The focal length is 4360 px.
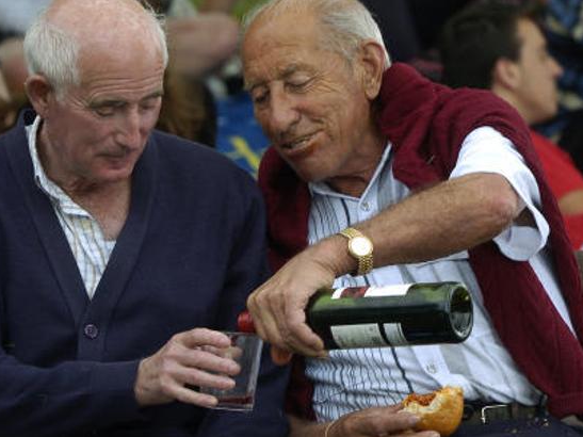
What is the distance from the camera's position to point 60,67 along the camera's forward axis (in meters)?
9.22

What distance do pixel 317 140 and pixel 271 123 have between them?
0.38 feet

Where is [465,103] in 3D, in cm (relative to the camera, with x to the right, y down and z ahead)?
(39, -25, 967)

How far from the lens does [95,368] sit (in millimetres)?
9100

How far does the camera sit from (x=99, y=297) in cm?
930

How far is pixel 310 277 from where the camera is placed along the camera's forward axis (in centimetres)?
874

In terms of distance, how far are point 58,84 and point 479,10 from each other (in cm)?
663

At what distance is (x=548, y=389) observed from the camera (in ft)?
30.7

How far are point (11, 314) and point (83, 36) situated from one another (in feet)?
2.09

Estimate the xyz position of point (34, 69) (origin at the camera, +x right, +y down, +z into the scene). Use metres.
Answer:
(-0.55, -0.32, 9.32)

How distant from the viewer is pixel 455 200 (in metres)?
9.04

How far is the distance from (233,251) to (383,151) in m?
0.48

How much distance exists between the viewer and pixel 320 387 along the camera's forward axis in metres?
9.84

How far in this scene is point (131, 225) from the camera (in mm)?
9467

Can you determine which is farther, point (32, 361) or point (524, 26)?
point (524, 26)

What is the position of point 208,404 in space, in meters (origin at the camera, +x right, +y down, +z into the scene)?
(-0.17, 0.38, 8.83)

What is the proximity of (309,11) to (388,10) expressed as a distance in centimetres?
649

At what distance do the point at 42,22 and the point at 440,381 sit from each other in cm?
117

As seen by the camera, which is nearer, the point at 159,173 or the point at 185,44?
the point at 159,173

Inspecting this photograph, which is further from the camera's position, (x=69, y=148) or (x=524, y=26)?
(x=524, y=26)

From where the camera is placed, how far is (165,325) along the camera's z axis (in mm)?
9442
